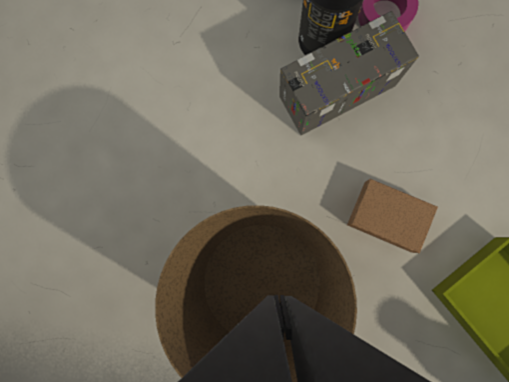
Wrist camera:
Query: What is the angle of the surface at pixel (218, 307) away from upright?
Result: 90°.
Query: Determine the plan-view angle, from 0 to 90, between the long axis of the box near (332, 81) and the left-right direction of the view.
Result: 28°.
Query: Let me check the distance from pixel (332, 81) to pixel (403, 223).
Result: 5 inches.
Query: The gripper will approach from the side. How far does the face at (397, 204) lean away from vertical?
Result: 90°.
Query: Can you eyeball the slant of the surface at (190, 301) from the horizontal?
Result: 87°.
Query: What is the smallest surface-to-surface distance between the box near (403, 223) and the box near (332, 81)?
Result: 3 inches.
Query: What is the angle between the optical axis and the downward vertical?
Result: 8°.
